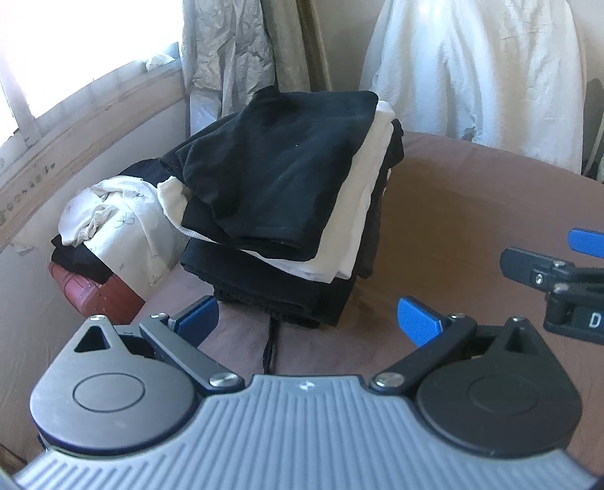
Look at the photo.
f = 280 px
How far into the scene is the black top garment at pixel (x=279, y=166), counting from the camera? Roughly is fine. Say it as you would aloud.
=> Thirteen inches
